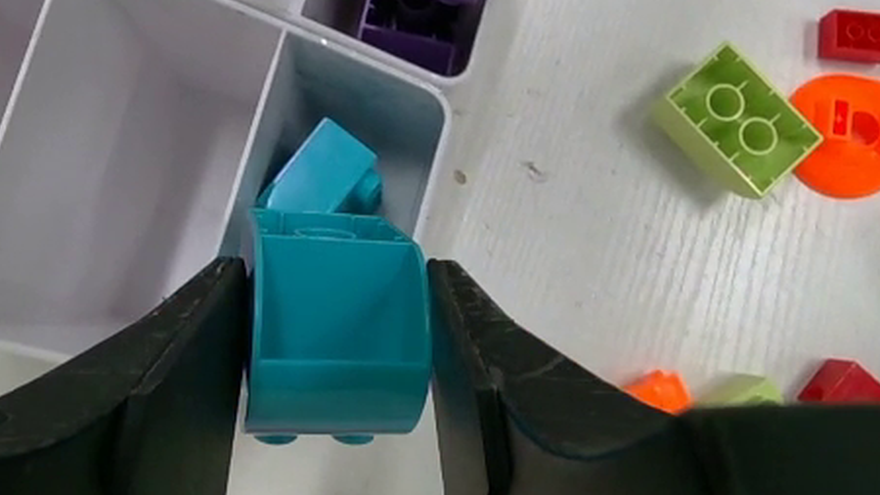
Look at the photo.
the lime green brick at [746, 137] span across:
4.7 centimetres.
